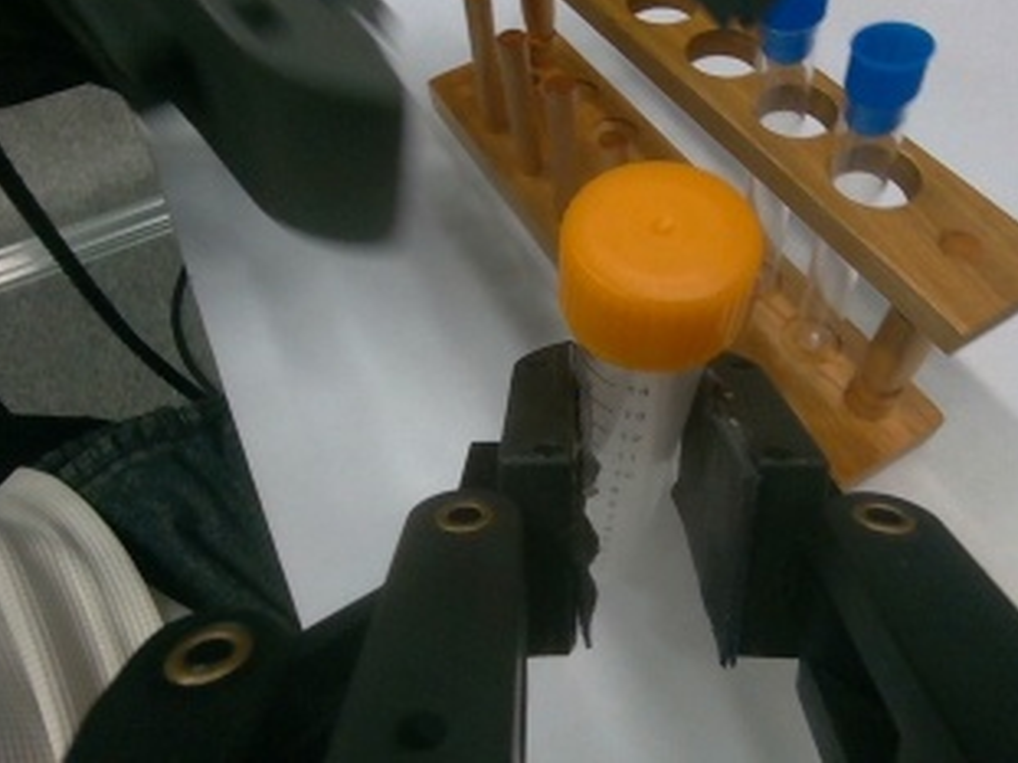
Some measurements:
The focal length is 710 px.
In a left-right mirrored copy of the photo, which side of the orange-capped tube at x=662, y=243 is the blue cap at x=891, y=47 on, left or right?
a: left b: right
a
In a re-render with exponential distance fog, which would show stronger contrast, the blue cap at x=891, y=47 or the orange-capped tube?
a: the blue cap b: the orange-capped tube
b
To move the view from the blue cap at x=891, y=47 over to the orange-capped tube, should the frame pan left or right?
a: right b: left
b
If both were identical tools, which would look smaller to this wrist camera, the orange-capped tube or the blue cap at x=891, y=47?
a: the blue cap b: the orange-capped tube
a
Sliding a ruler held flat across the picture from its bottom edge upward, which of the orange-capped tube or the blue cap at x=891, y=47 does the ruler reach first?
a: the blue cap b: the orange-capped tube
b
